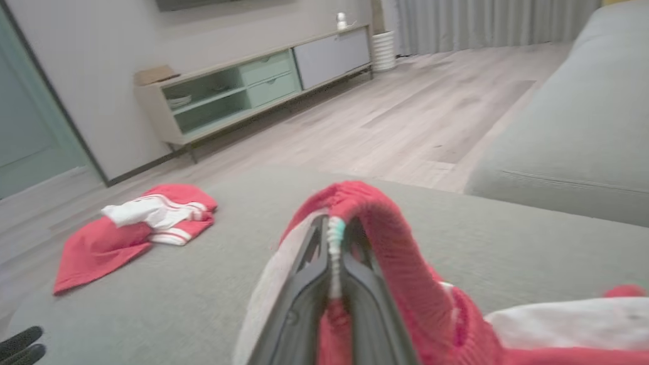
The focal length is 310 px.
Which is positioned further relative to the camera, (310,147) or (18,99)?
(18,99)

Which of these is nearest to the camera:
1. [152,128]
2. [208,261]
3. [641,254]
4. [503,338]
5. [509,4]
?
[503,338]

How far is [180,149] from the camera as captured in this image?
7.319 feet

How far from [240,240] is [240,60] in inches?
75.59

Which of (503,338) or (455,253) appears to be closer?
(503,338)

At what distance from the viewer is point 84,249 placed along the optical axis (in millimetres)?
421

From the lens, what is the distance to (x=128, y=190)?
181.1 cm

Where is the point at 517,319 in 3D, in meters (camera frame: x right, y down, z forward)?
(0.118, 0.084, 0.180)

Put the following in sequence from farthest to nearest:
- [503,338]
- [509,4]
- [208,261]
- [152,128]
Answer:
[509,4] → [152,128] → [208,261] → [503,338]

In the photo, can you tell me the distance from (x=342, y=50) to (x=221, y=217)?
8.315ft

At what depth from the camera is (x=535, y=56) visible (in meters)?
2.46

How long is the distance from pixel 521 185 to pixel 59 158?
3.27 meters

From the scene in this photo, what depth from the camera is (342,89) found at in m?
2.93

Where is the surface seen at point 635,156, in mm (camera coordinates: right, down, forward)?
(416, -36, 391)

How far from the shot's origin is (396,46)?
383.0 cm

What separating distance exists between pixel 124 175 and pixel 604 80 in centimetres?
234.2

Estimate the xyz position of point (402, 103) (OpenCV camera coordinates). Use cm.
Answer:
(52.7, -53.4, 211.9)

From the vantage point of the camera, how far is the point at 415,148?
142.7 cm

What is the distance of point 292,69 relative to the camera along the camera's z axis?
235.9cm

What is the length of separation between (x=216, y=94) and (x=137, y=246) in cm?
182.5

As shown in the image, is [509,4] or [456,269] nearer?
[456,269]

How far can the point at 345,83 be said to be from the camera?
124.94 inches

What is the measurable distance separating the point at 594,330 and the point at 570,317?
1.3cm
